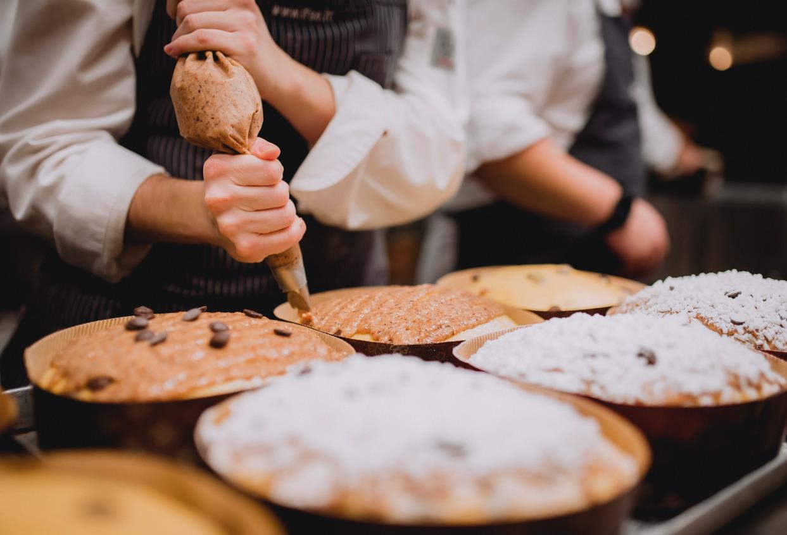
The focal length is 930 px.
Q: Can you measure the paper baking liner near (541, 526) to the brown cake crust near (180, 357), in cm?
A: 25.4 cm
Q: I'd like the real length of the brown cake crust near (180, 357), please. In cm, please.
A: 18.9 cm
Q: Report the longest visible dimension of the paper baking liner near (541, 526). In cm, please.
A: 21.2 cm
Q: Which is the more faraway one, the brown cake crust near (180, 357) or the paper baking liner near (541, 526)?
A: the brown cake crust
